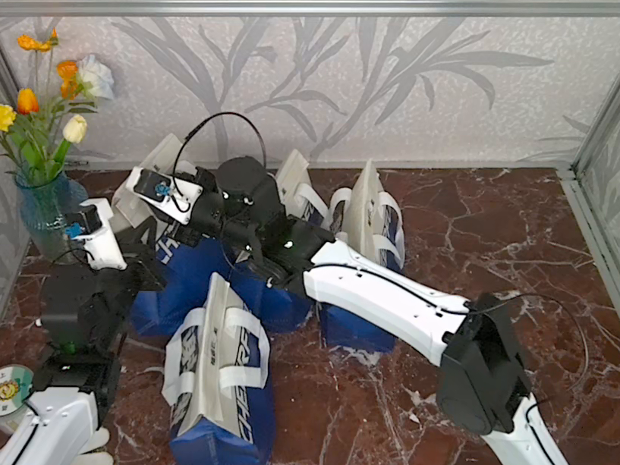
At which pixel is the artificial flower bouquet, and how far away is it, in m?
(35, 136), 0.950 m
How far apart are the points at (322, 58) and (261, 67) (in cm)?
11.9
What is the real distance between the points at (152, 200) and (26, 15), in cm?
55.5
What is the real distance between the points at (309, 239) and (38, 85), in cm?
72.9
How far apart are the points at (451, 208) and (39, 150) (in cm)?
80.3
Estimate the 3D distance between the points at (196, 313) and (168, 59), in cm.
55.0
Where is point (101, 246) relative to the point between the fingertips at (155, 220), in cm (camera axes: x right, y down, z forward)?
-4.1, 3.2, -10.4
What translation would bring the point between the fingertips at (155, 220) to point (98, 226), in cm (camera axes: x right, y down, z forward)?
-4.3, 0.6, -11.0
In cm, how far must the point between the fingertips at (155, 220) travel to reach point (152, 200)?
13.1
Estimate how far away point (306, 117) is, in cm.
118.3
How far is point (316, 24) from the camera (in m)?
1.017
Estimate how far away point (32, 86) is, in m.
1.091
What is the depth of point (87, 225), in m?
0.663
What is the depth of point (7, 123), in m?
0.858
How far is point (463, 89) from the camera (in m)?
1.134
